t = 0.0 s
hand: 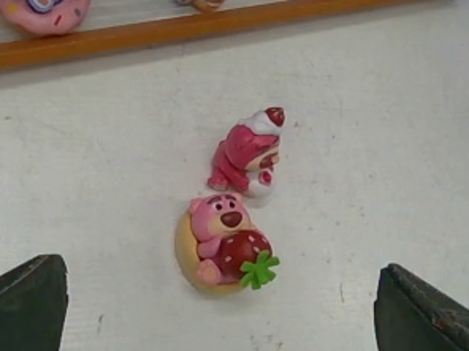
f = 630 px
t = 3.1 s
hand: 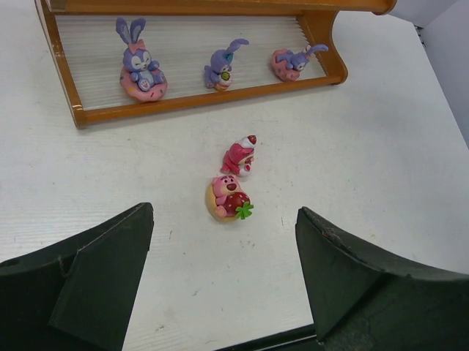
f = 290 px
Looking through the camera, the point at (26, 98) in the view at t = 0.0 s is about 15 in away.
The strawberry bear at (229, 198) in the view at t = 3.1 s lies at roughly 14 in from the camera.
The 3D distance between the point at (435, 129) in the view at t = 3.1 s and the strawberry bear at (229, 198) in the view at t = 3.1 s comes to 24 in.
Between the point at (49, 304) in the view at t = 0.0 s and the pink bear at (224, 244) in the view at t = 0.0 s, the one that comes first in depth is the point at (49, 304) in the view at t = 0.0 s.
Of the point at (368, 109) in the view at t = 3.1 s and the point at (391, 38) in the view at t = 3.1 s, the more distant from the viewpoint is the point at (391, 38) in the view at t = 3.1 s.
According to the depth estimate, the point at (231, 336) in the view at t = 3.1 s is 14 in from the camera.
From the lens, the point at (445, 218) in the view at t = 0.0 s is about 19 in away.
